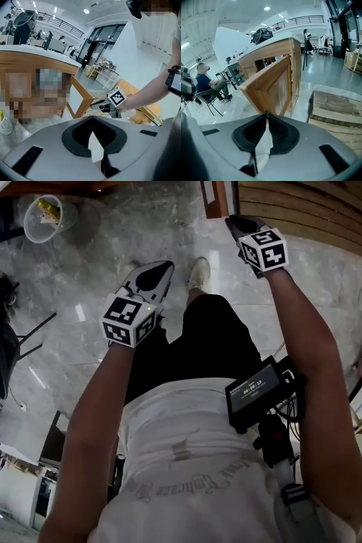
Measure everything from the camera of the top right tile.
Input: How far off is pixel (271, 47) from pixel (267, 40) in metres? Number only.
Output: 0.048
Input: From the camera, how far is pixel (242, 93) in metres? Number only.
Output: 0.945
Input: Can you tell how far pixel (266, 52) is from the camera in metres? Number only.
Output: 0.281
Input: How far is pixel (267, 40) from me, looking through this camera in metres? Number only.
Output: 0.229
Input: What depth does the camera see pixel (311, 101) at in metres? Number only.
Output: 0.607
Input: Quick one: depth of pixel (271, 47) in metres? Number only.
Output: 0.248
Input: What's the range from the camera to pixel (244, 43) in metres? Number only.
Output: 2.971
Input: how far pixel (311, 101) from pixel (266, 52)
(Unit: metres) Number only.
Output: 0.747
